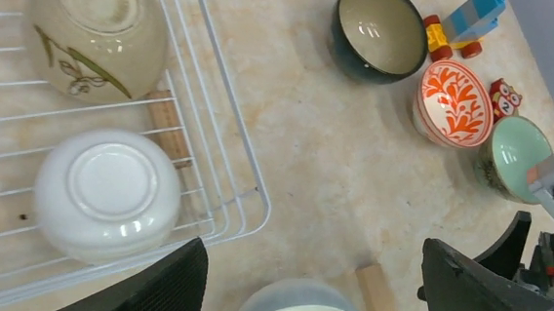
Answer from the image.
[request] To tow the tan bowl at pixel 97,32 toward the nearer side edge of the picture, do you pull it right?
[reply] no
[request] Which half of the picture (right or left) would you mask so that the tan bowl at pixel 97,32 disappears?
[reply] left
